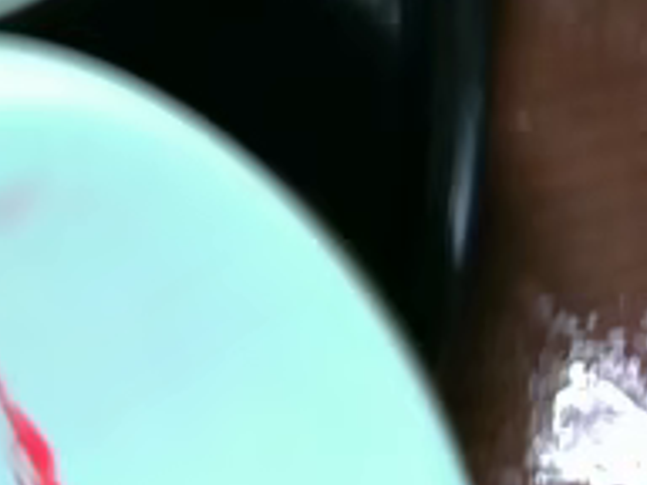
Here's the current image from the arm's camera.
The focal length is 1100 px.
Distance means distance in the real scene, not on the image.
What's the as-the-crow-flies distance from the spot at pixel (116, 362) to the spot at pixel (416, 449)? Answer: approx 5.8 cm
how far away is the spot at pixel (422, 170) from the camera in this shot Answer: Approximately 18.3 cm.
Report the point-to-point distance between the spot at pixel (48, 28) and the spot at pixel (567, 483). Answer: Around 12.6 cm, point to point.
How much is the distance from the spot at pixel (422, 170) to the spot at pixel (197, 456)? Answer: Around 6.7 cm, point to point.
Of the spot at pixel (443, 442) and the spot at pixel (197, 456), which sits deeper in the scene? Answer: My answer is the spot at pixel (197, 456).
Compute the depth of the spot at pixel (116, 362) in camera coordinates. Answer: Estimated at 20.1 cm.
